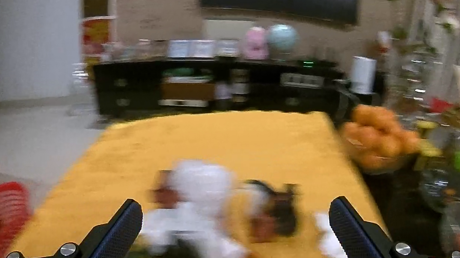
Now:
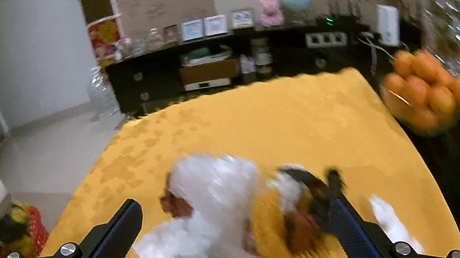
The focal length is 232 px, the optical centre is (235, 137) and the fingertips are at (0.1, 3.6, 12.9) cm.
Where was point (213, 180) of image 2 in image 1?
[201, 181]
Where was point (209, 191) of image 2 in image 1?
[199, 188]
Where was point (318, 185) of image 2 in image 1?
[281, 197]
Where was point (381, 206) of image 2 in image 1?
[327, 218]
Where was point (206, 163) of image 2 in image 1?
[198, 167]
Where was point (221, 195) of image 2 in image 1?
[207, 192]
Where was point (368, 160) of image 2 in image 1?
[322, 185]
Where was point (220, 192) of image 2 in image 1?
[207, 189]
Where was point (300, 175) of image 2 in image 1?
[267, 187]
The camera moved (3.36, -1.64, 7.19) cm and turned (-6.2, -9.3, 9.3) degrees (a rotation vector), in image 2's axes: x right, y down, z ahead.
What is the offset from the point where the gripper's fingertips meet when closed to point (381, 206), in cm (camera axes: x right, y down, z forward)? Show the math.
In image 1: (327, 218)
Lens distortion: too large to triangulate
Depth ≈ 20.3 cm
Right of the camera ≈ 15.5 cm
Down from the camera ≈ 7.4 cm
From the fingertips = (right, down, depth) - fingertips = (15.5, 7.4, 20.3) - (0.1, 3.6, 12.9) = (15.4, 3.8, 7.4) cm
Between the fingers? no
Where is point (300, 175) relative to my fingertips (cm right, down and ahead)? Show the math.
In image 1: (267, 187)
Lens distortion: small
Corrected for the turn = (267, 187) rotated by (6.2, 9.3, -9.3) degrees = (312, 154)
Disparity in y = 154 - 175 = -21 px
Pixels from centre = 154 - 137 = 17 px
Depth = (focal length · move down - pixels from centre · move ahead) / disparity = (232 · (-1.64) - 17 · 7.19) / (-21) = (-380.48 - 122.23) / (-21) = -502.71 / (-21) = 23.9 cm
Right of the camera ≈ 6.9 cm
Down from the camera ≈ 4.1 cm
From the fingertips = (right, down, depth) - fingertips = (6.9, 4.1, 23.9) - (0.1, 3.6, 12.9) = (6.8, 0.5, 11.0) cm
Between the fingers? no
